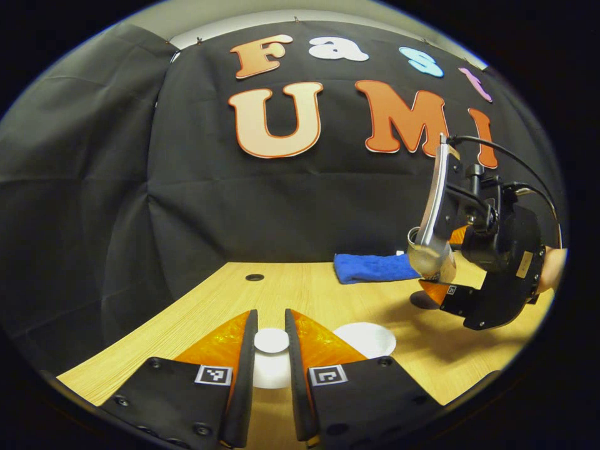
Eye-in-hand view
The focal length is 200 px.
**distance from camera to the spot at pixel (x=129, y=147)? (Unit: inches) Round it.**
Around 16 inches.

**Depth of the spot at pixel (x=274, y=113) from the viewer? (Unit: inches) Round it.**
Around 22 inches.

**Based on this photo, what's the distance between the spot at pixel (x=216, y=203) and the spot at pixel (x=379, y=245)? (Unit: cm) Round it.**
Around 57 centimeters.

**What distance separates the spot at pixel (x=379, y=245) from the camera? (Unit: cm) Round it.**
Around 65 centimeters.

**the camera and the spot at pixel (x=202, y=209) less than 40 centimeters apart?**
No.

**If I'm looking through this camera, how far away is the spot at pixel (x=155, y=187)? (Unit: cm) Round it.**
Around 55 centimeters.

